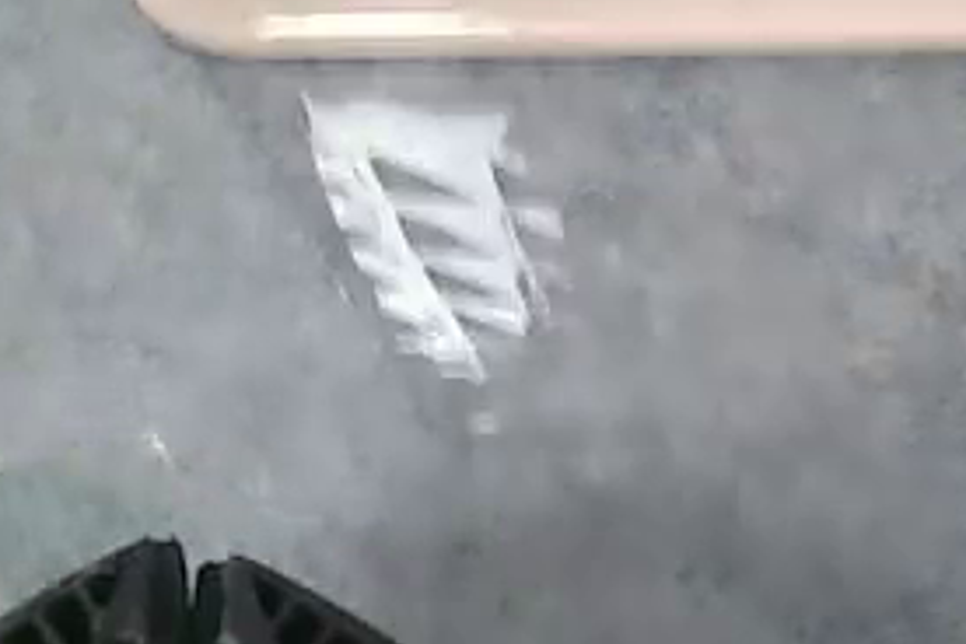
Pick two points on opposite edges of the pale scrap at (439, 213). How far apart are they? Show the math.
Actual size ≈ 1.8 cm
Opposite edges: (351, 261), (503, 180)
Size in pixels = sqrt((503 - 351)^2 + (261 - 180)^2) = 172 px
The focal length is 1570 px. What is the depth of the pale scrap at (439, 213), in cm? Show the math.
Depth = focal length * actual size / size in pixels = 1570 * 1.8 / 172 = 16.4 cm
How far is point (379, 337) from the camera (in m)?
0.167
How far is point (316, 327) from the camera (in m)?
0.168
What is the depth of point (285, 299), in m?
0.170
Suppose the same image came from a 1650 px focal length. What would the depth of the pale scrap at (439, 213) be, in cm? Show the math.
Depth = focal length * actual size / size in pixels = 1650 * 1.8 / 172 = 17.3 cm
